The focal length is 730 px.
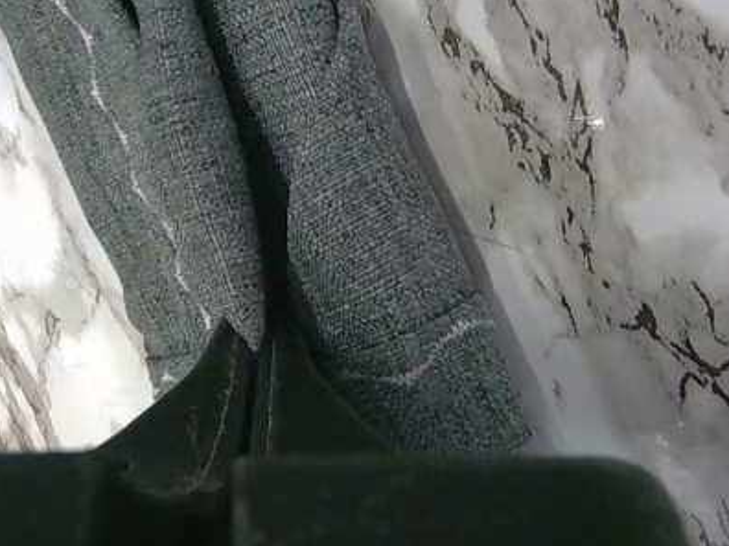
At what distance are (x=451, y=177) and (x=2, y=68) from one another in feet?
0.475

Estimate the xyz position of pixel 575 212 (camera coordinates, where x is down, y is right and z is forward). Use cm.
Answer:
(-1.0, 3.3, 11.9)

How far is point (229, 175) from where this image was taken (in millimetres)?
128

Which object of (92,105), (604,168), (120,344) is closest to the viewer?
(604,168)

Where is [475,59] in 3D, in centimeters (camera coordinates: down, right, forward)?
(-3.5, 1.8, 11.8)

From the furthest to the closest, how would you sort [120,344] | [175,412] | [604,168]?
1. [120,344]
2. [604,168]
3. [175,412]

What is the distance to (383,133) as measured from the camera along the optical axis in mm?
124

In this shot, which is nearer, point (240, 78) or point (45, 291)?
point (240, 78)

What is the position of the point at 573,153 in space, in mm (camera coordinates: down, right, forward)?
(-19, 32, 116)

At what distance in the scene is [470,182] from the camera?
12.8 cm

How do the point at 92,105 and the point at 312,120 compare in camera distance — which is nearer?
the point at 312,120

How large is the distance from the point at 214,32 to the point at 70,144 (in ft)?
0.200

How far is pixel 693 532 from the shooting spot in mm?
129

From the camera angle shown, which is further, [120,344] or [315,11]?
[120,344]

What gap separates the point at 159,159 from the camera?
13.2 cm

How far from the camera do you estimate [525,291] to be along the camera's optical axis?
129 millimetres

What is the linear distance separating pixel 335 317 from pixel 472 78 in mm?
46

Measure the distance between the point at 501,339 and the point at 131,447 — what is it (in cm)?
7.6

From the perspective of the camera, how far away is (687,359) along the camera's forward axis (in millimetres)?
118

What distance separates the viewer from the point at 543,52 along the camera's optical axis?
0.368 feet

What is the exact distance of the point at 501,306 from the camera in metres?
0.133

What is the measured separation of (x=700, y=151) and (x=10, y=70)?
7.05 inches

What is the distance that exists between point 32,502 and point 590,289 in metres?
0.105
